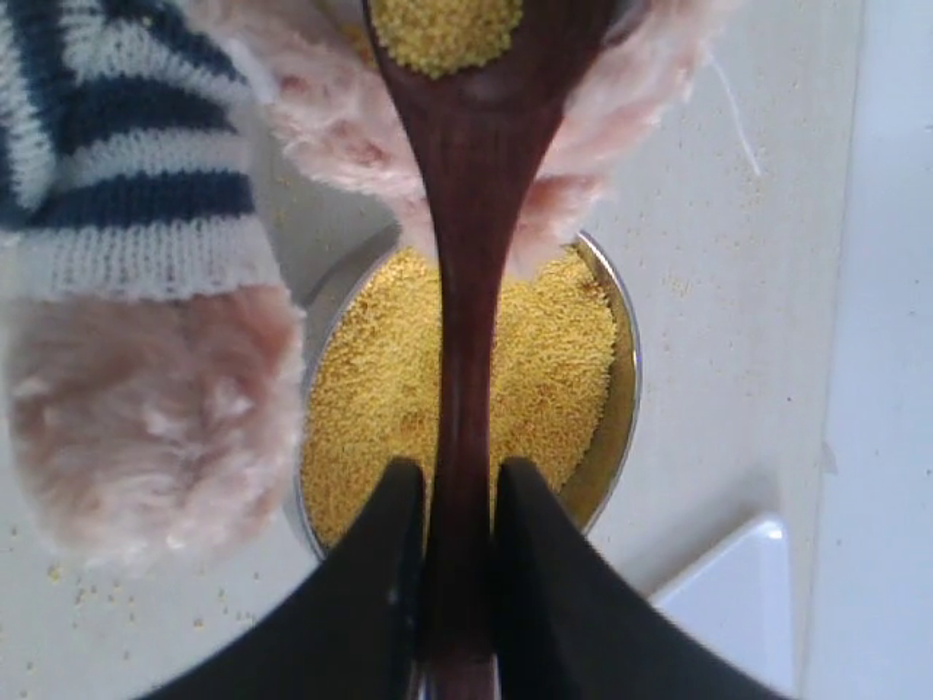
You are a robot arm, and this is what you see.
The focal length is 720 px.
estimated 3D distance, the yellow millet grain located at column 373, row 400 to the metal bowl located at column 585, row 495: 0.098 metres
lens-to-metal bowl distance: 0.276 metres
